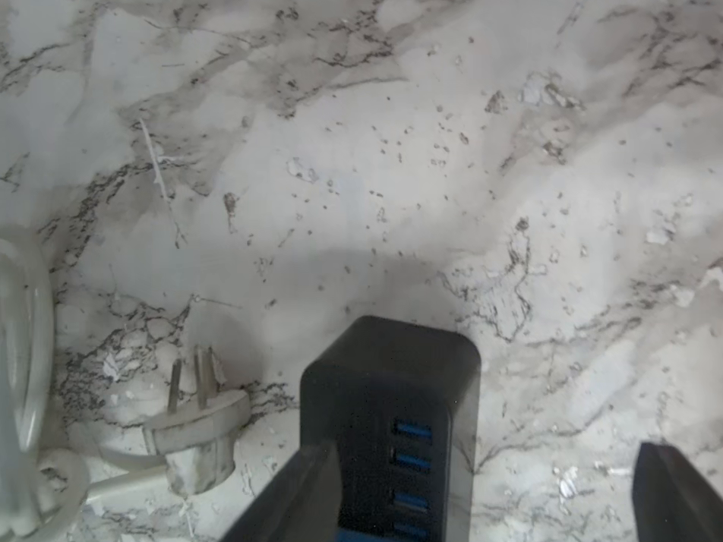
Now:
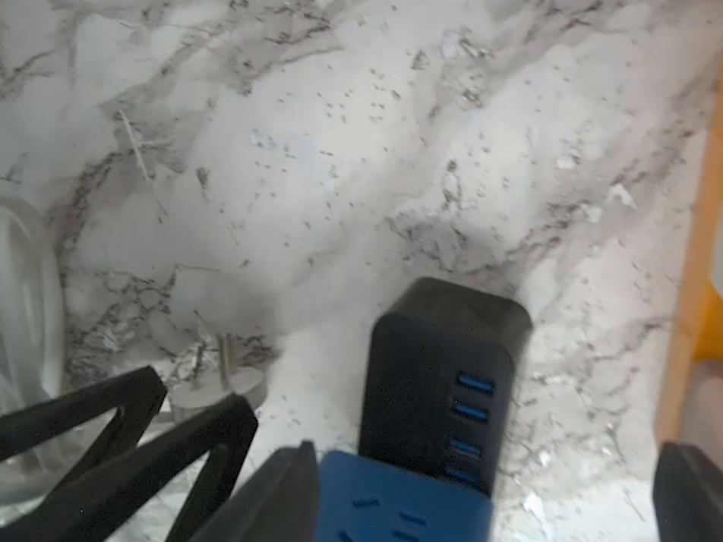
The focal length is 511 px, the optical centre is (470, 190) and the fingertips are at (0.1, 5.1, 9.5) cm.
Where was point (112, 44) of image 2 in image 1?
[136, 44]
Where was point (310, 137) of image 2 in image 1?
[359, 174]
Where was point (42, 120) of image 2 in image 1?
[48, 119]
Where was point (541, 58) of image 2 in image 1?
[640, 116]
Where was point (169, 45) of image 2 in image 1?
[203, 52]
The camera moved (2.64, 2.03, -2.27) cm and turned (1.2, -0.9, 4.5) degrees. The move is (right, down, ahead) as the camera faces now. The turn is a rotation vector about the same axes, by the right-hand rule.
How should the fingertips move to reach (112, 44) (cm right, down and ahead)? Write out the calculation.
Match in image 1: (136, 44)
Lens distortion: small
Without the rotation = (136, 44) rotated by (-1.2, 0.9, -4.5) degrees = (139, 83)
Parallax in y = 83 − 44 = 39 px
Pixels from centre = 83 − 190 = -107 px
Depth = (focal length × move down − pixels from centre × move ahead) ÷ parallax = (511 × 2.03 − (-107) × (-2.27)) ÷ 39 = (1037.33 − 242.89) ÷ 39 = 794.44 ÷ 39 = 20.4 cm
Right of the camera ≈ -14.3 cm
Down from the camera ≈ -5.5 cm
From the fingertips = (right, down, depth) − fingertips = (-14.3, -5.5, 20.4) − (0.1, 5.1, 9.5) = (-14.4, -10.6, 10.9) cm
Between the fingers? no
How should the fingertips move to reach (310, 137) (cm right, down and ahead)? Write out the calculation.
Match in image 1: (359, 174)
Lens distortion: small
Without the rotation = (359, 174) rotated by (-1.2, 0.9, -4.5) degrees = (367, 193)
Parallax in x = 367 − 310 = 57 px
Pixels from centre = 367 − 470 = -103 px
Depth = (focal length × move right − pixels from centre × move ahead) ÷ parallax = (511 × 2.64 − (-103) × (-2.27)) ÷ 57 = (1349.04 − 233.81) ÷ 57 = 1115.23 ÷ 57 = 19.6 cm
Right of the camera = (x − centre x) × depth ÷ focal length = (310 − 470) × 19.6 ÷ 511 = -6.1 cm
Down from the camera = (y − centre y) × depth ÷ focal length = (137 − 190) × 19.6 ÷ 511 = -2.0 cm
From the fingertips = (right, down, depth) − fingertips = (-6.1, -2.0, 19.6) − (0.1, 5.1, 9.5) = (-6.2, -7.1, 10.1) cm
Between the fingers? no
